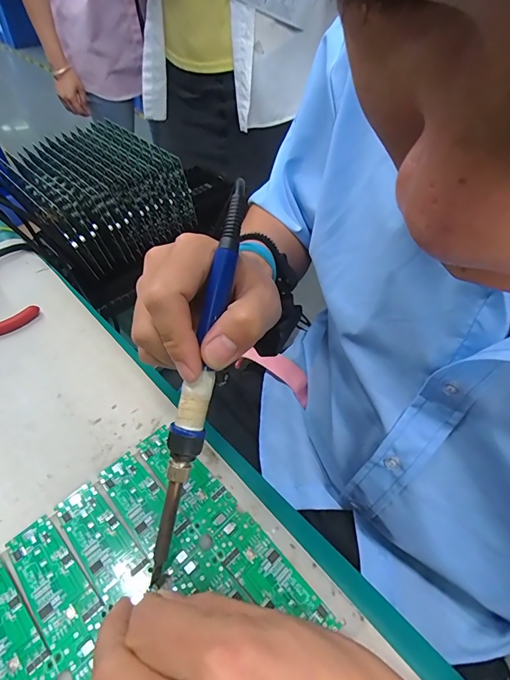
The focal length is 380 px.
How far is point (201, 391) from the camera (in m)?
0.202
